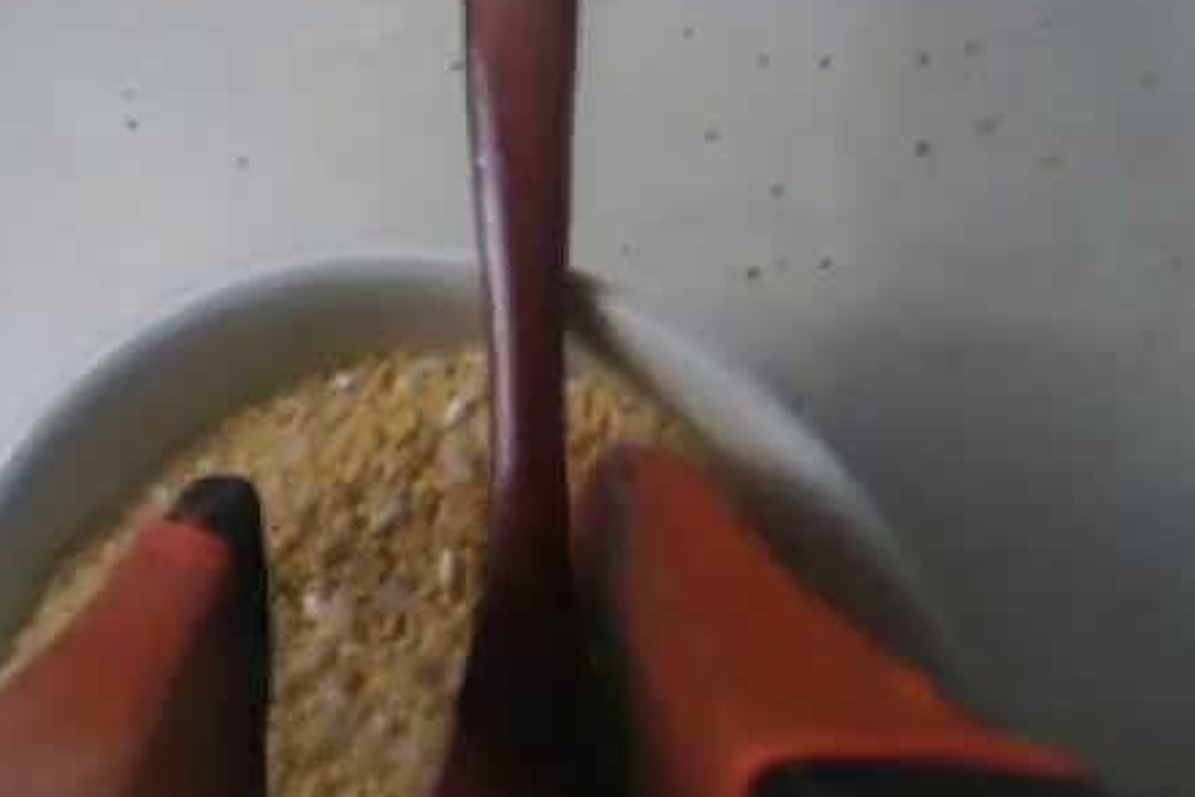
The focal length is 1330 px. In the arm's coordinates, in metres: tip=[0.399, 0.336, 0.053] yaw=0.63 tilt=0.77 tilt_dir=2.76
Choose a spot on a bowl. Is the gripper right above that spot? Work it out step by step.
Bowl: pixel (280, 326)
Where the gripper would land: (653, 593)
Error right in the image ≈ -0.030 m
Error up in the image ≈ 0.030 m
Image right, in the arm's axes = (cos(yaw), sin(yaw)) = (cos(0.63), sin(0.63)) = (0.808, 0.589)
Image up, in the arm's axes = (-sin(yaw), cos(yaw)) = (-0.589, 0.808)
Move = error right · image right + error up · image up = -0.030 · (0.808, 0.589) + 0.030 · (-0.589, 0.808) = (-0.042, 0.007) m
New position = tip + move = (0.399, 0.336) + (-0.042, 0.007) = (0.357, 0.343) m
Distance to move = √((-0.042)² + 0.007²) = 0.043 m
Lined up (within 0.02 m)? 0.043 ≥ 0.02, so no
